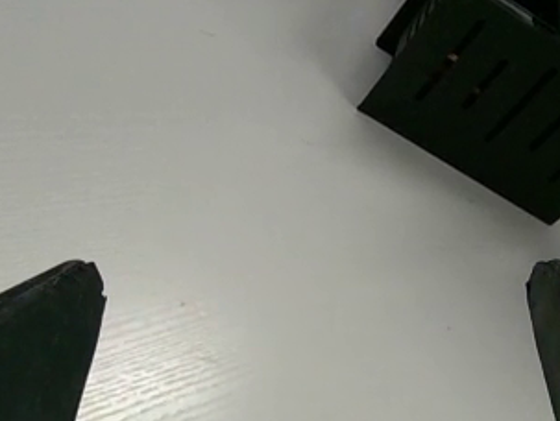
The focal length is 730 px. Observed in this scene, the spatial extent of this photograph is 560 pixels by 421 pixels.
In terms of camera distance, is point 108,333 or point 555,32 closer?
point 108,333

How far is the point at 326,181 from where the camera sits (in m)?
0.473

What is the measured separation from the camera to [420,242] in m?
0.480

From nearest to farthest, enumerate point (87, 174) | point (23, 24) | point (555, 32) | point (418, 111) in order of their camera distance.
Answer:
point (87, 174)
point (23, 24)
point (555, 32)
point (418, 111)

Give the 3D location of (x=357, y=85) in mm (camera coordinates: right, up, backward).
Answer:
(61, 97, -559)

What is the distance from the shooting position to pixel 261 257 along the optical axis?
1.341 feet

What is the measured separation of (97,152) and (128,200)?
0.112ft

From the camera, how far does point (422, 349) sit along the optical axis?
1.388ft

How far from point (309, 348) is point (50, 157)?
167 millimetres

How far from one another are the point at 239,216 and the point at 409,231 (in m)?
0.128

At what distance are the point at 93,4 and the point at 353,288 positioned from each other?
0.247 metres

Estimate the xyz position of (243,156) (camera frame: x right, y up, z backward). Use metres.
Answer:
(-0.022, 0.034, -0.452)

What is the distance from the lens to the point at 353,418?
372mm

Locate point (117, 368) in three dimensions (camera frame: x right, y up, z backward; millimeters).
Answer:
(-72, -70, -331)

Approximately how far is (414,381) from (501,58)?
8.93 inches

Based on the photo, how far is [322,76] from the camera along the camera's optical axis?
54.6 cm

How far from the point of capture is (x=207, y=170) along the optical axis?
430 mm

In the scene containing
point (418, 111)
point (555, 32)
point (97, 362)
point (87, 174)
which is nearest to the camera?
point (97, 362)

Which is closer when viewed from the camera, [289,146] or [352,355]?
[352,355]

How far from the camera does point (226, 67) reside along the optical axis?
0.497 m

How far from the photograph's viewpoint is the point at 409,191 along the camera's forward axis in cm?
50.9

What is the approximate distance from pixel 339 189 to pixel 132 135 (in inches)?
5.42
